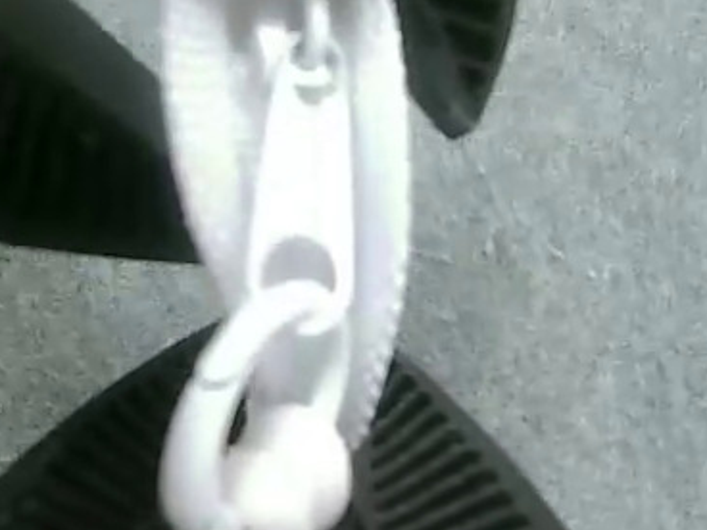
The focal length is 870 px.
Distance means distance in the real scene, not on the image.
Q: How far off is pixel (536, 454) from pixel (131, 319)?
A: 6 inches
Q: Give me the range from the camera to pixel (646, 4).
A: 15 inches
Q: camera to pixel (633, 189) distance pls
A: 14 inches
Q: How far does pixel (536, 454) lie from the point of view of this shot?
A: 13 inches
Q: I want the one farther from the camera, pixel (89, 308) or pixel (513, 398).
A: Pixel (513, 398)
